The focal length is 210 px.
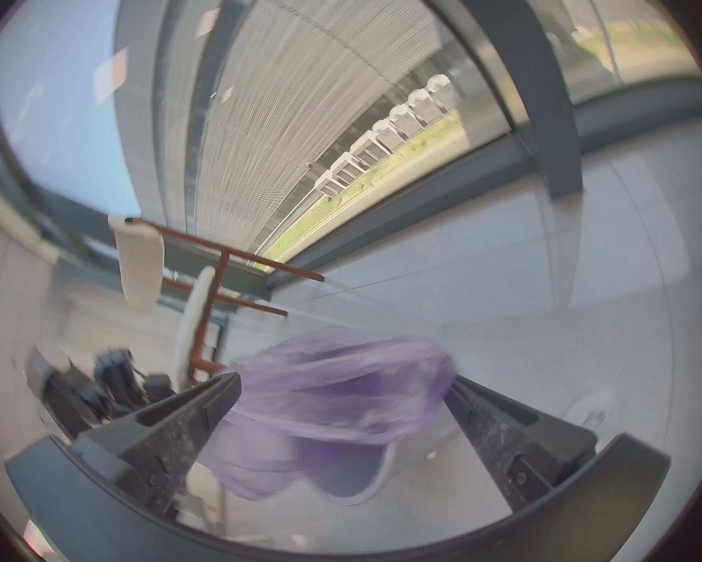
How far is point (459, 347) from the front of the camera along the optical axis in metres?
0.34

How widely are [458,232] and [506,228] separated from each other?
10.0 cm

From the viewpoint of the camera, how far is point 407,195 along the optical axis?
481 mm

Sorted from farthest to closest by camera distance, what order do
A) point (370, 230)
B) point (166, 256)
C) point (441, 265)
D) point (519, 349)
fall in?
point (166, 256) → point (370, 230) → point (441, 265) → point (519, 349)

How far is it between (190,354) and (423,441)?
532mm

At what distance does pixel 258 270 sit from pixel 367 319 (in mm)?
965

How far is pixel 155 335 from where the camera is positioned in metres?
2.33

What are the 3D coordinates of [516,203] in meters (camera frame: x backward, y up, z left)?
(-0.310, 0.140, -0.308)

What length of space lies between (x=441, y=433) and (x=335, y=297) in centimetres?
49.4

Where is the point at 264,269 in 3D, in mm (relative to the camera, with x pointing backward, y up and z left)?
(-1266, 72, 560)

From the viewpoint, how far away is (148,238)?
41.7 centimetres

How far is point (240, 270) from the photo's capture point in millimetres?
1180

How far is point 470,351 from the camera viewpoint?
1.064 feet

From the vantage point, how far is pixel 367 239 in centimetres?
60.0

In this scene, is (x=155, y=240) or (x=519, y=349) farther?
(x=155, y=240)

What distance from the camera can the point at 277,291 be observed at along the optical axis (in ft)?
3.94

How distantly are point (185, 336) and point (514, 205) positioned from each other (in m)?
0.73

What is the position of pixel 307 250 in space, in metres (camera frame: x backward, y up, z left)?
(-0.873, 0.130, 0.189)

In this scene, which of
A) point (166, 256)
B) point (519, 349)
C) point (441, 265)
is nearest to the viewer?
point (519, 349)

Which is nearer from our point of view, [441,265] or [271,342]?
[441,265]

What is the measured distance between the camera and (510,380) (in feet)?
0.85

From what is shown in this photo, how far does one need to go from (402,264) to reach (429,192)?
0.18 m

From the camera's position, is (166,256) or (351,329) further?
(166,256)
